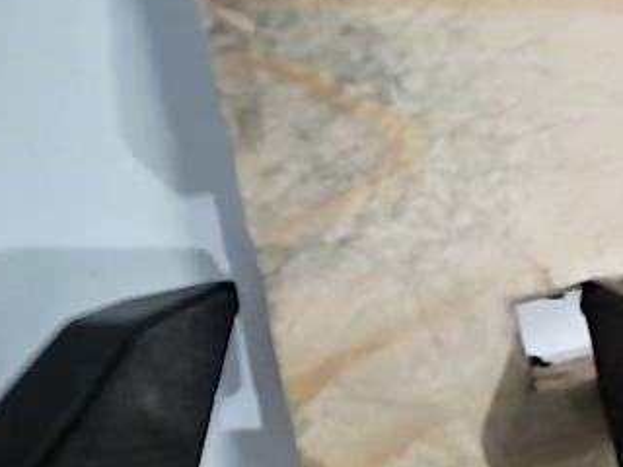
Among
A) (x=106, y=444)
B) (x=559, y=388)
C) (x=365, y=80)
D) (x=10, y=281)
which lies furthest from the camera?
(x=10, y=281)

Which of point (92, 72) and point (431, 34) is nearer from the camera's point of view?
point (431, 34)

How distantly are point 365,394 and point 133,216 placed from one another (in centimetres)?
7.4

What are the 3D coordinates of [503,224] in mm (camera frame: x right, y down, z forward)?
(32, -2, 96)

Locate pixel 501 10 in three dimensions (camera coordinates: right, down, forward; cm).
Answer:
(3.6, -4.2, 11.2)

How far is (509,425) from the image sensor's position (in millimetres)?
85

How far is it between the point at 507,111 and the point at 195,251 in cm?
7.2

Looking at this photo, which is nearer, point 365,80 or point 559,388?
point 559,388

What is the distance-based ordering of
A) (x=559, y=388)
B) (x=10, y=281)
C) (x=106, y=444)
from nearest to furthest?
1. (x=106, y=444)
2. (x=559, y=388)
3. (x=10, y=281)

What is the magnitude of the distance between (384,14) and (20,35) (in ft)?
0.312

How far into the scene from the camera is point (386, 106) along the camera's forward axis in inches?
4.16

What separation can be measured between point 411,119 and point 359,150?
0.037ft

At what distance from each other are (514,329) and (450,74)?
4.8 cm

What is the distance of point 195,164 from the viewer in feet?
0.468

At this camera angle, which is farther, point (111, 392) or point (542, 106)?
point (542, 106)

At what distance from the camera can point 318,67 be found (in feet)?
0.359

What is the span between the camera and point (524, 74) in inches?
4.21

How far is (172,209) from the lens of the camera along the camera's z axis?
138mm

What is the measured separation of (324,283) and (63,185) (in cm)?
7.6

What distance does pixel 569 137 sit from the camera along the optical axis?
0.102m

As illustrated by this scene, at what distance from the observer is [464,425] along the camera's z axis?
0.085 m

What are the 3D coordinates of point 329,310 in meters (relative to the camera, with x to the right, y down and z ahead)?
(0.003, 0.012, 0.093)

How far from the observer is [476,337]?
0.090 m
